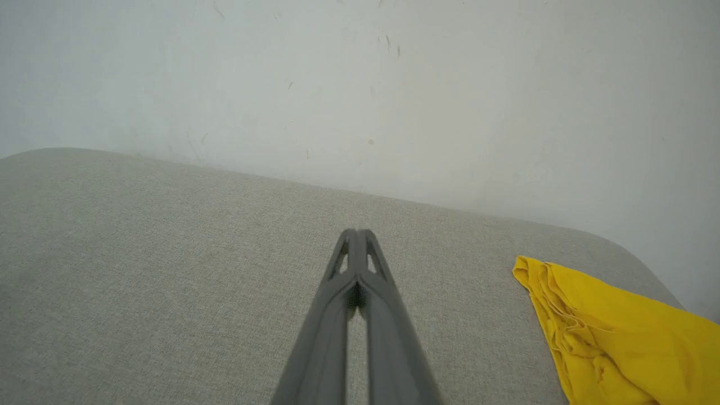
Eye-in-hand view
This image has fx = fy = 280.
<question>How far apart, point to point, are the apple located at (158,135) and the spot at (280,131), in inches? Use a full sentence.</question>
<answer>I can't answer that: there isn't an apple in the photo.</answer>
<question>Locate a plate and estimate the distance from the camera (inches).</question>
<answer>This image doesn't seem to have a plate in it.</answer>
<question>Please report how much more distance separates the camera from the spot at (484,104) than from the garment located at (619,338). (in inches) Tell me briefly.</question>
<answer>By about 9.2 inches.</answer>
